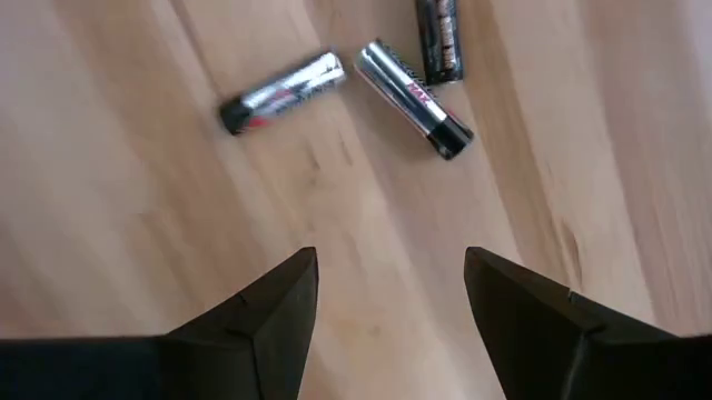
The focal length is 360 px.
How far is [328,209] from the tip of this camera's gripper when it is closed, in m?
0.05

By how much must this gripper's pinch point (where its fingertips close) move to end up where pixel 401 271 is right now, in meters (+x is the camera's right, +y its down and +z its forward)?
(0.006, 0.012, 0.046)

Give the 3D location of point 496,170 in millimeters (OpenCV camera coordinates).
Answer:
(52, -12, 140)

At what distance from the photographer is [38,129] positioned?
15.1 centimetres

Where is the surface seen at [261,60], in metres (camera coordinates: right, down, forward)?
(-0.038, -0.053, 0.136)

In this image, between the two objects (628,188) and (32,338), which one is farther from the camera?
(32,338)

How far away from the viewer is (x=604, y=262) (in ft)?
0.48

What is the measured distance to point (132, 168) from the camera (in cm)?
15.2

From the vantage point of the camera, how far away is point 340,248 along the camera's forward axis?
15.4cm

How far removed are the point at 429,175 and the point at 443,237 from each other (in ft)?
0.09

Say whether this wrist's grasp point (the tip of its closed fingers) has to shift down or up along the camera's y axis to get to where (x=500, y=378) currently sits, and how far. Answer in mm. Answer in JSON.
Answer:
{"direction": "down", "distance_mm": 24}

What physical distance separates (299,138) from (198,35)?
0.05 metres

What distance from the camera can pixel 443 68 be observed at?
0.12m

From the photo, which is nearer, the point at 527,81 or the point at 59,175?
the point at 527,81

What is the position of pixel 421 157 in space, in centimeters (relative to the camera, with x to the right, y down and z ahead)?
(2.3, -1.7, 14.1)

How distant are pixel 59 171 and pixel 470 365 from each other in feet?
0.66

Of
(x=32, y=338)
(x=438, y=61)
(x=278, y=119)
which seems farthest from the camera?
(x=32, y=338)

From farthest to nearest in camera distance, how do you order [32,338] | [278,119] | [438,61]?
[32,338] > [278,119] > [438,61]

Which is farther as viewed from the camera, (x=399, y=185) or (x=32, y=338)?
(x=32, y=338)

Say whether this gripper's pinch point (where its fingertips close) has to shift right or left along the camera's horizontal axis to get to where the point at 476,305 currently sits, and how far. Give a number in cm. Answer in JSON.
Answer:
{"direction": "right", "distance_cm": 2.0}

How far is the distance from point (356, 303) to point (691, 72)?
152 mm

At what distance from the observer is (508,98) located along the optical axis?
0.435 ft

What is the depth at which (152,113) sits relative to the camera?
145mm

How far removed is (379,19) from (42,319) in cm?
21.0

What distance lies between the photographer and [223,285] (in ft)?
0.54

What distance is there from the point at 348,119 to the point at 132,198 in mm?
100

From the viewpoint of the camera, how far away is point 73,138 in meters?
0.15
